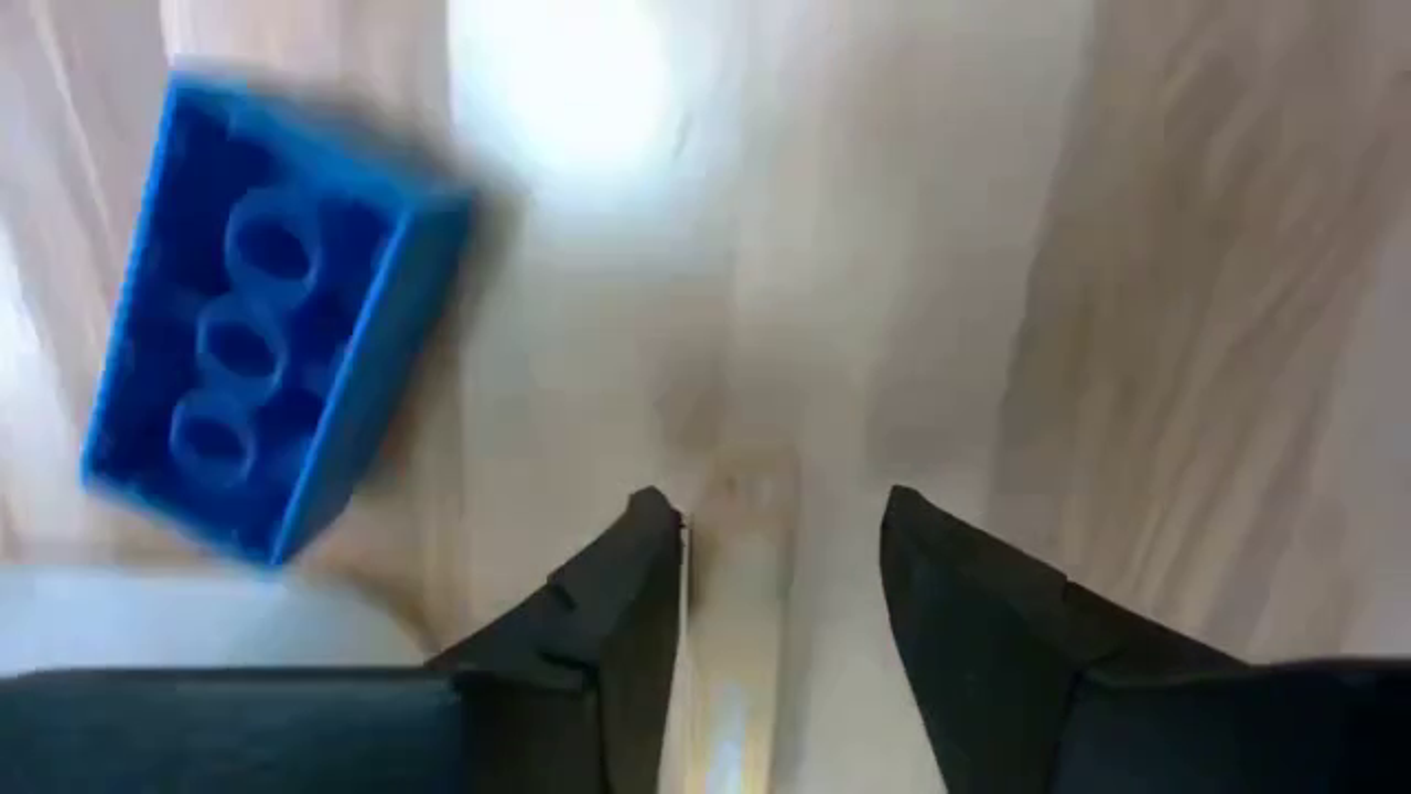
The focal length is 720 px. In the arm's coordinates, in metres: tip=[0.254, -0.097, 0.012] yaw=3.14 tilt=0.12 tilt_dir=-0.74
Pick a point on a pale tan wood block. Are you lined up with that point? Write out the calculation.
Pale tan wood block: at (735, 629)
Spot straight below the gripper: (778, 496)
Offset right in the image: about -0.007 m
Offset up in the image: about -0.028 m
Image right, in the arm's axes = (cos(yaw), sin(yaw)) = (cos(3.14), sin(3.14)) = (-1.000, 0.002)
Image up, in the arm's axes = (-sin(yaw), cos(yaw)) = (-0.002, -1.000)
Move = offset right * image right + offset up * image up = -0.007 * (-1.000, 0.002) + (-0.028) * (-0.002, -1.000) = (0.007, 0.028) m
Target = tip + move = (0.254, -0.097) + (0.007, 0.028) = (0.261, -0.069) m
Distance to move = sqrt(0.007^2 + 0.028^2) = 0.029 m
Lined up (within 0.02 m)? 0.029 >= 0.02, so no
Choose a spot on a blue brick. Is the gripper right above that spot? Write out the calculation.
Blue brick: at (265, 309)
Spot straight below the gripper: (778, 496)
Offset right in the image: about -0.069 m
Offset up in the image: about 0.035 m
Image right, in the arm's axes = (cos(yaw), sin(yaw)) = (cos(3.14), sin(3.14)) = (-1.000, 0.002)
Image up, in the arm's axes = (-sin(yaw), cos(yaw)) = (-0.002, -1.000)
Move = offset right * image right + offset up * image up = -0.069 * (-1.000, 0.002) + 0.035 * (-0.002, -1.000) = (0.069, -0.035) m
Target = tip + move = (0.254, -0.097) + (0.069, -0.035) = (0.323, -0.132) m
Distance to move = sqrt(0.069^2 + (-0.035)^2) = 0.077 m
Lined up (within 0.02 m)? 0.077 >= 0.02, so no
